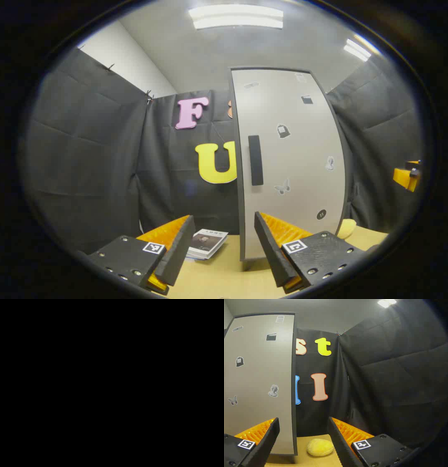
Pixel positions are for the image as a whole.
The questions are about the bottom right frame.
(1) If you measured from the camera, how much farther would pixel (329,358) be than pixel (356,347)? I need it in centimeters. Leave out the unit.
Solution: 38.5
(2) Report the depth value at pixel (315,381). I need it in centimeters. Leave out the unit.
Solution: 107.7
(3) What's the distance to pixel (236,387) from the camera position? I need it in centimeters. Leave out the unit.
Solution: 24.1
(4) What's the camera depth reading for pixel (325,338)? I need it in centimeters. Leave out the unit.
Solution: 117.2
